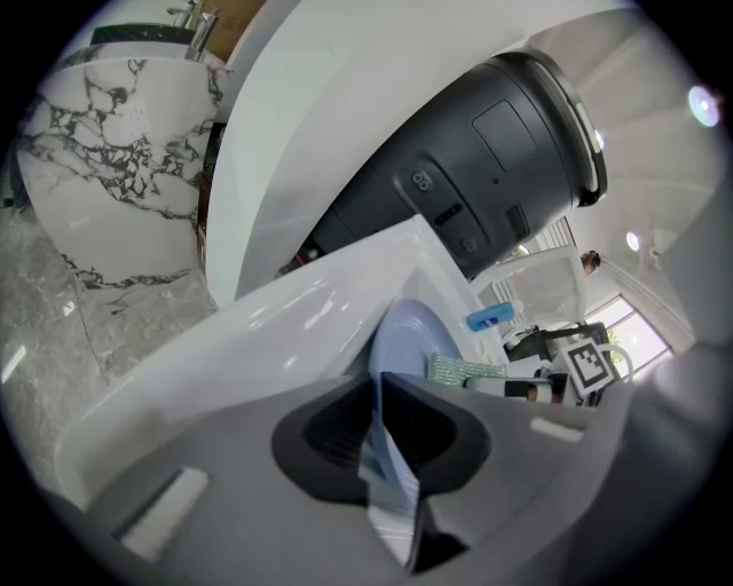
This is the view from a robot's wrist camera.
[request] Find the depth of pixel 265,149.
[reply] Approximately 7.8 in.
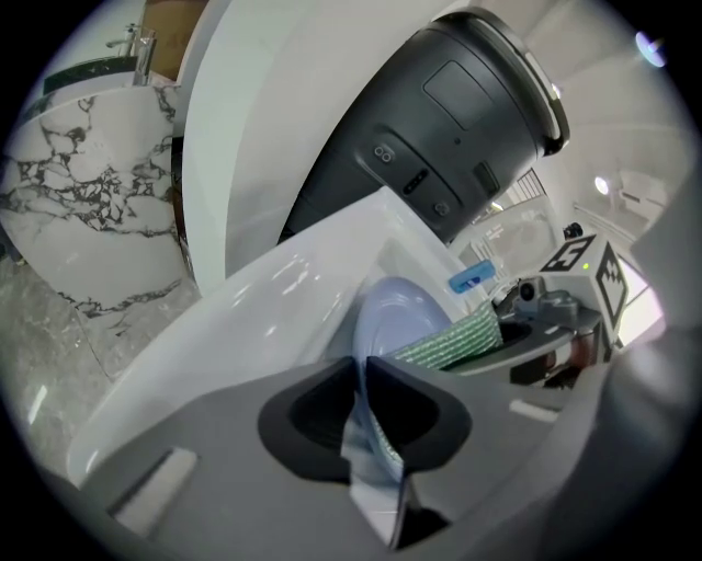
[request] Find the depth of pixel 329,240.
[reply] Approximately 5.2 in.
